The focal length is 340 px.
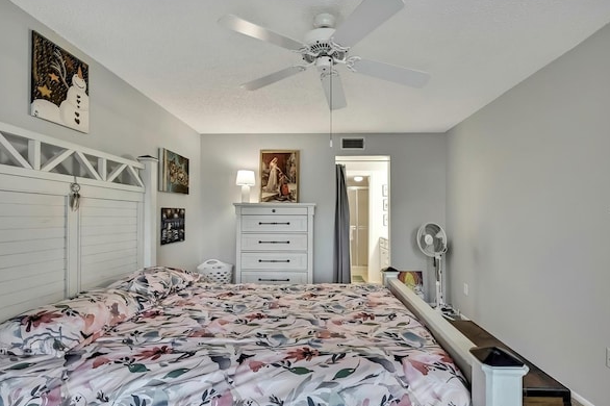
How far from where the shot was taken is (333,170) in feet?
14.8

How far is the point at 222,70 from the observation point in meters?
2.56

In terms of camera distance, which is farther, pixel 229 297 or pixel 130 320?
pixel 229 297

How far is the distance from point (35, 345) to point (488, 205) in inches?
139

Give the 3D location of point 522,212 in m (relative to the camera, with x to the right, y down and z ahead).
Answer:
(1.78, 0.08, 2.78)

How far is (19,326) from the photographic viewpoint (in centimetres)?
146

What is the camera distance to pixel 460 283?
13.2 ft

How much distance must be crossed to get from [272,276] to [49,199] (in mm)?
2501

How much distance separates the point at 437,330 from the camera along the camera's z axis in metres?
1.63

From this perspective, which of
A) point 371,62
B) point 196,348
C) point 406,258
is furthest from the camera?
point 406,258

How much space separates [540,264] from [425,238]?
155cm

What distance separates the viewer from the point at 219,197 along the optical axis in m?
4.59

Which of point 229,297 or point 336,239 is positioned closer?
point 229,297

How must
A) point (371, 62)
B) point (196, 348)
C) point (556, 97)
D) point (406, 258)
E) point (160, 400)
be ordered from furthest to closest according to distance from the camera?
point (406, 258) → point (556, 97) → point (371, 62) → point (196, 348) → point (160, 400)

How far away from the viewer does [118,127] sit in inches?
106

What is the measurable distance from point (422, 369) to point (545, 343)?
5.78 feet

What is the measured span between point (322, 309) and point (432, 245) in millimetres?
2469

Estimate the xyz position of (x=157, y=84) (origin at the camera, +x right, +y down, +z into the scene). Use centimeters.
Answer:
(-119, -96, 284)

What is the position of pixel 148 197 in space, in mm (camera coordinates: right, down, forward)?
(-1267, -44, 2819)

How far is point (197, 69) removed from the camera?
2545 millimetres

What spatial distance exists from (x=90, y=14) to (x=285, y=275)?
2972 mm

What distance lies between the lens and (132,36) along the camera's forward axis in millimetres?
2100

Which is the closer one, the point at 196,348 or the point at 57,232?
the point at 196,348
